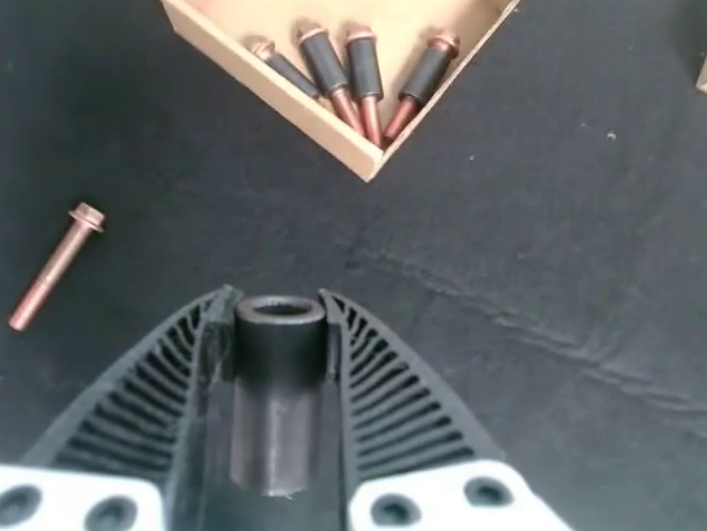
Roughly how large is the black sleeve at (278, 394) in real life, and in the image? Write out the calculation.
Physical span ≈ 4.3 cm
Edges: (273, 496), (283, 296)
Span in the image = √((283 - 273)² + (496 - 296)²) = 200 px
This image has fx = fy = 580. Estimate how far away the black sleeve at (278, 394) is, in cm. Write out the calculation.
Depth = focal length × physical span / span in the image = 580 × 4.3 / 200 = 12.5 cm
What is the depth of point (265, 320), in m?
0.123
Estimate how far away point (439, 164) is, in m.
0.351
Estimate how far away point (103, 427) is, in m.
0.089
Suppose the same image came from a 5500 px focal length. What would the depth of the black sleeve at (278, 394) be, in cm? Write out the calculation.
Depth = focal length × physical span / span in the image = 5500 × 4.3 / 200 = 118.2 cm
